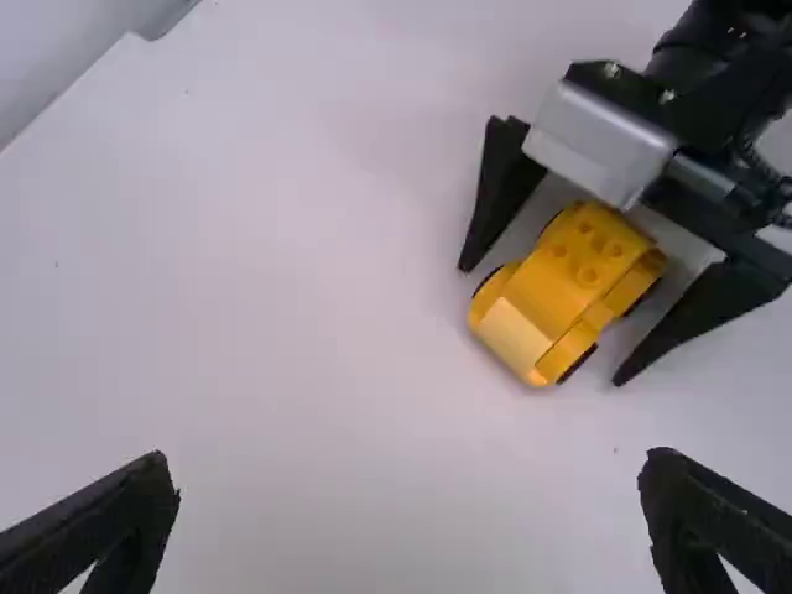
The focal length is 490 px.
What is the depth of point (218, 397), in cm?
26.2
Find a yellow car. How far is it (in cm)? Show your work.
Pixel: (557, 291)
Edge pixels: (498, 356), (630, 224)
Apparent size = √((630 − 498)² + (356 − 224)²) = 187 px
Physical size ≈ 8.3 cm
Depth = focal length × physical size / apparent size = 490 × 8.3 / 187 = 21.7 cm
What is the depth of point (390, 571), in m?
0.22
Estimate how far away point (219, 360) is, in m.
0.27
